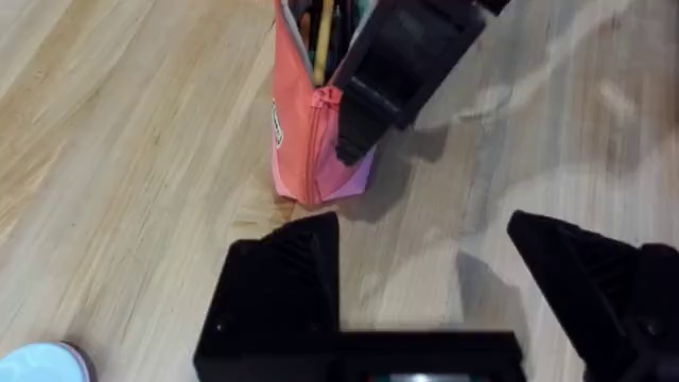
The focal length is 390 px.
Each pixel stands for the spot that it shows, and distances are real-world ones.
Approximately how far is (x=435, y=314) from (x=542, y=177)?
6.01 inches

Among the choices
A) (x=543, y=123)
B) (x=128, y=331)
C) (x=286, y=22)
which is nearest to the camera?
(x=286, y=22)

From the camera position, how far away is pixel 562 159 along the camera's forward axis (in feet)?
1.115

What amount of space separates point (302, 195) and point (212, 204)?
87 mm

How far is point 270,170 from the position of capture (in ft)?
1.133

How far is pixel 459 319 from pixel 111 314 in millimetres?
272

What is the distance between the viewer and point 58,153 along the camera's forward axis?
35.9 cm

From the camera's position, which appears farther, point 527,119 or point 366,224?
point 527,119

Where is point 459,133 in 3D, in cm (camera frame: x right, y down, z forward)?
(11.3, -5.6, 35.2)

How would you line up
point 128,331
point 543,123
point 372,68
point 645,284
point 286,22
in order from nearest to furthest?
point 645,284
point 372,68
point 286,22
point 128,331
point 543,123

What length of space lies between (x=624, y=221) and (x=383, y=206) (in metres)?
0.198

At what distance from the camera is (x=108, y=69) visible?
1.286 feet

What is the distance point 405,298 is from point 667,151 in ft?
0.881

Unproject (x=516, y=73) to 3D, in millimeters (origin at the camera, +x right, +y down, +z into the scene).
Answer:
(174, -117, 374)

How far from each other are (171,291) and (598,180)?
370mm

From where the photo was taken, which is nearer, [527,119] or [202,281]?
[202,281]

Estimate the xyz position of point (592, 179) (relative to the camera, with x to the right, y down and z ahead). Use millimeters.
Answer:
(220, -13, 332)

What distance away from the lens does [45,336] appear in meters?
0.300

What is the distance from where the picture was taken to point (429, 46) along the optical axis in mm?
181

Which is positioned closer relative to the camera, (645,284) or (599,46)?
(645,284)

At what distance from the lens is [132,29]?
0.410 m

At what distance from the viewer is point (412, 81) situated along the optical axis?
19.3 centimetres

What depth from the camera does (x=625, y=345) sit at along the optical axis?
12.3 cm
